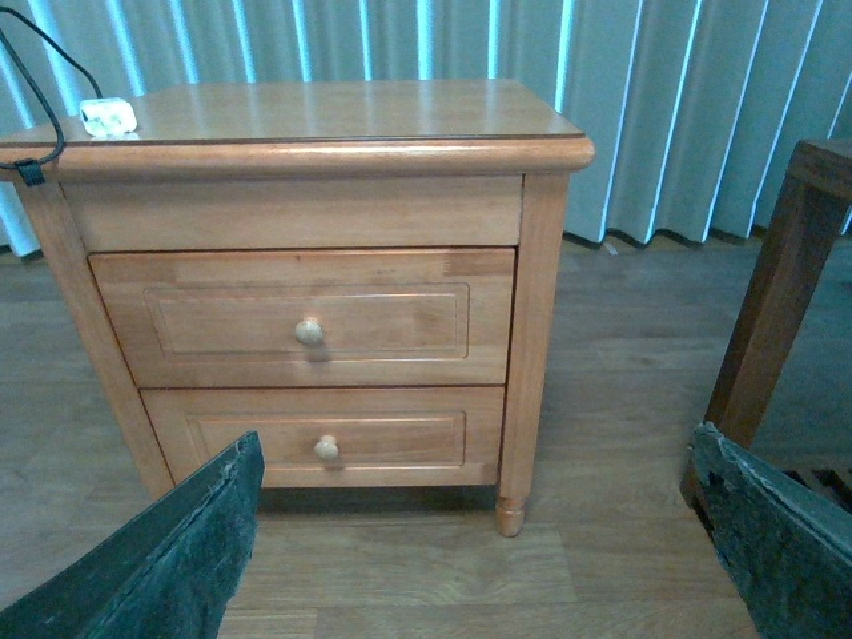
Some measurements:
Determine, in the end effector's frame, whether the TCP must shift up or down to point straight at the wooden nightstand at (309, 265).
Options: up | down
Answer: down
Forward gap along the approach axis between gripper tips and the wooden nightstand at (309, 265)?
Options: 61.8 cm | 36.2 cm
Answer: 36.2 cm
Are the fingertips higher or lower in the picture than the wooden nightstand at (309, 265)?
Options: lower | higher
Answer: lower
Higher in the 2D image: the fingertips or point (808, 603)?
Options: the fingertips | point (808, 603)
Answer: the fingertips
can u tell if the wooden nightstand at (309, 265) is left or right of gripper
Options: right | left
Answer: left
